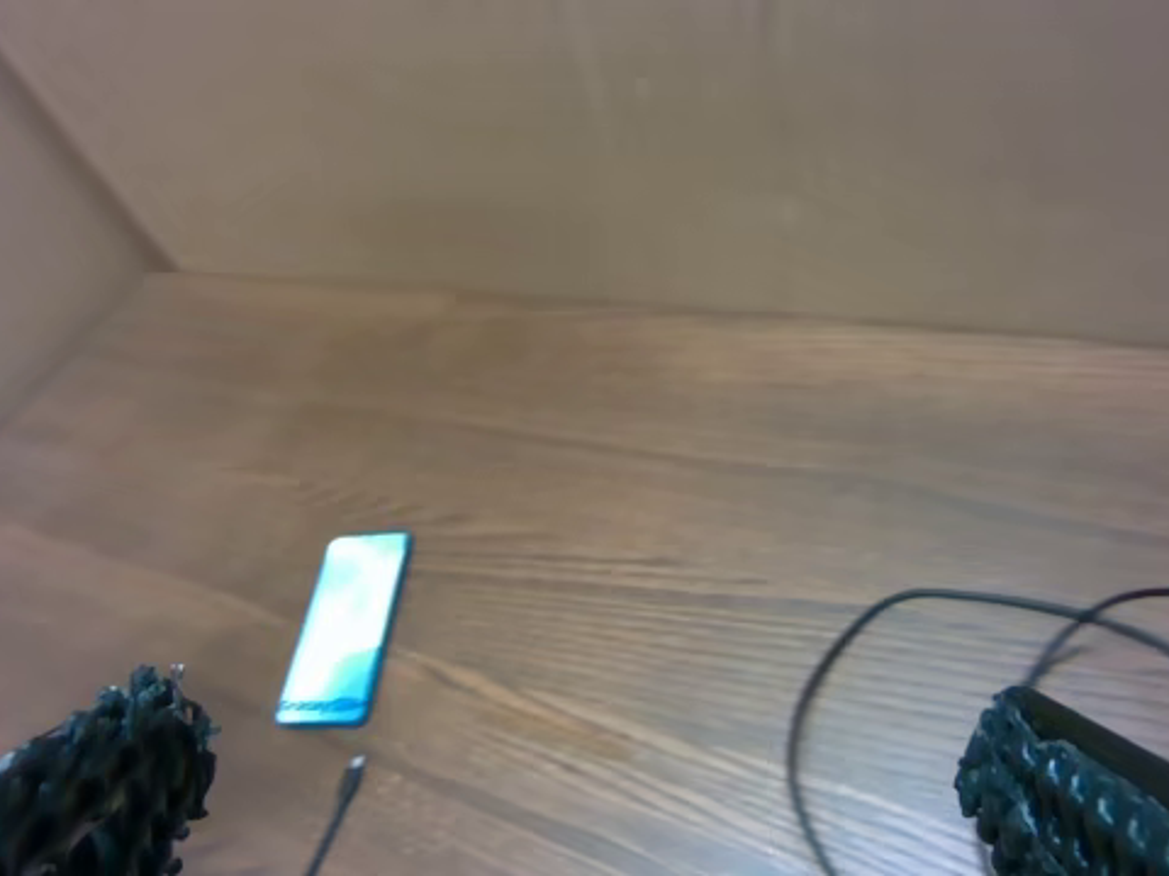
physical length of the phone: 15 cm
